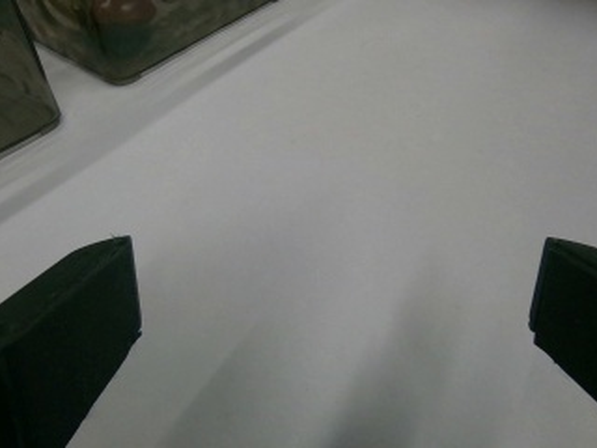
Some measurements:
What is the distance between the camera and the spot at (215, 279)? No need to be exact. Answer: 147 mm
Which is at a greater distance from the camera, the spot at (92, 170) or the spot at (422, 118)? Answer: The spot at (422, 118)
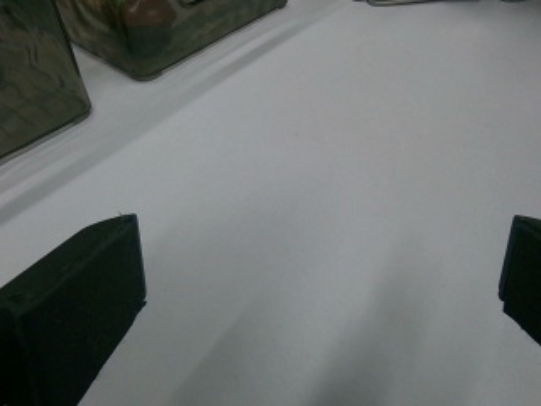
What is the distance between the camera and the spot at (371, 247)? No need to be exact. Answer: 157 mm
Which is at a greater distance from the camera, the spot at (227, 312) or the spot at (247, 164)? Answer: The spot at (247, 164)
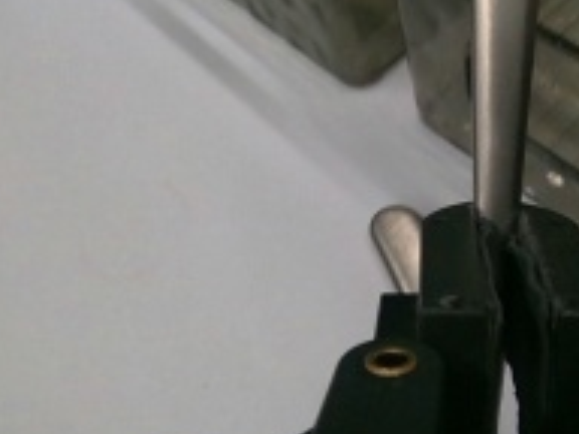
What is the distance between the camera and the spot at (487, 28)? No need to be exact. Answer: 79 mm
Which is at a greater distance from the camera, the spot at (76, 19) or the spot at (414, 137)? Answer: The spot at (76, 19)
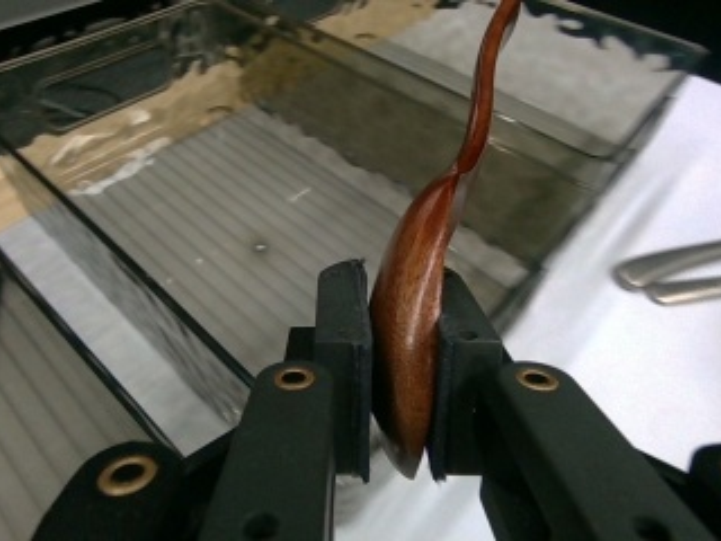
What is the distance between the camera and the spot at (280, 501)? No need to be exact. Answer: 50 mm
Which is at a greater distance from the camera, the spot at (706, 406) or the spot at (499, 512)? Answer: The spot at (706, 406)
